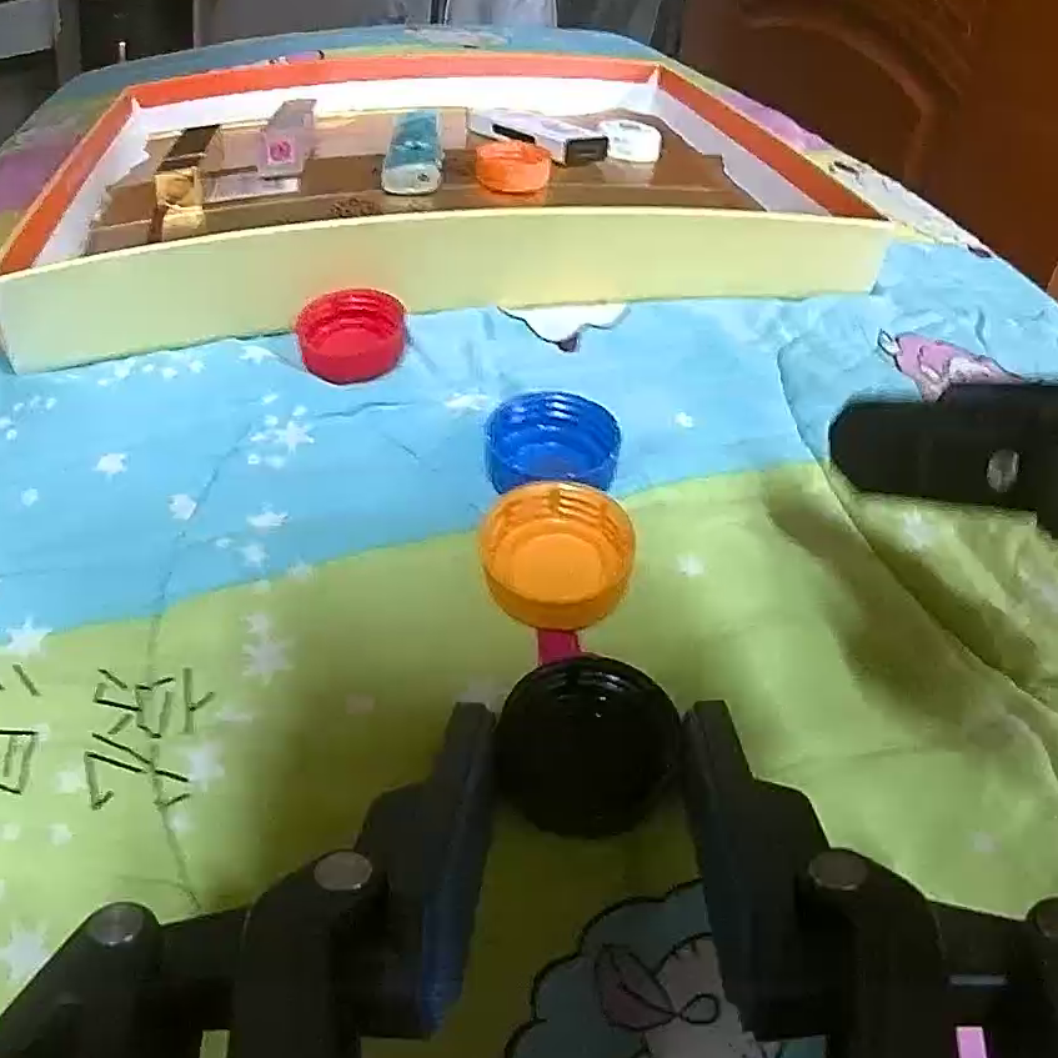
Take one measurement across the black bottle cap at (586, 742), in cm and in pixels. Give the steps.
Physical size ≈ 3.0 cm
Edge pixels: (578, 839), (594, 655)
Apparent size = √((594 − 578)² + (839 − 655)²) = 185 px
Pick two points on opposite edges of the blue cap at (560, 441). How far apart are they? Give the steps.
Physical size ≈ 3.1 cm
Edge pixels: (484, 444), (621, 439)
Apparent size = √((621 − 484)² + (444 − 439)²) = 137 px
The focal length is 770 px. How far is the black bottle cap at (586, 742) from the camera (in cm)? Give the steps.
Depth = focal length × physical size ÷ apparent size = 770 × 3.0 ÷ 185 = 12.5 cm
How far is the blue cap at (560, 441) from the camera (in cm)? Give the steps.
Depth = focal length × physical size ÷ apparent size = 770 × 3.1 ÷ 137 = 17.4 cm
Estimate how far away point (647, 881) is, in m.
0.115
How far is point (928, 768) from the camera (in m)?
0.134
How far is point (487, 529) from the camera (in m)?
0.148
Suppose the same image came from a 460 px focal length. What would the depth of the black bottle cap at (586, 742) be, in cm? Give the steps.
Depth = focal length × physical size ÷ apparent size = 460 × 3.0 ÷ 185 = 7.5 cm
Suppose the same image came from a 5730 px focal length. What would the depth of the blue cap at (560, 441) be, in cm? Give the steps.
Depth = focal length × physical size ÷ apparent size = 5730 × 3.1 ÷ 137 = 129.7 cm
